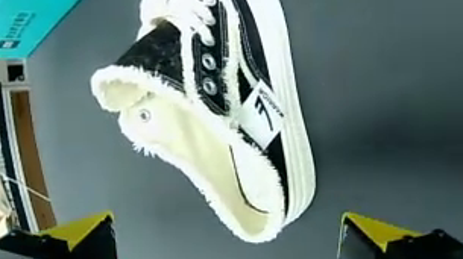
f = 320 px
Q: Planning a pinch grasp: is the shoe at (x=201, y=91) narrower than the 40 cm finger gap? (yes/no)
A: Yes
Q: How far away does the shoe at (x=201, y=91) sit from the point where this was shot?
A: Looks like 18.8 cm.
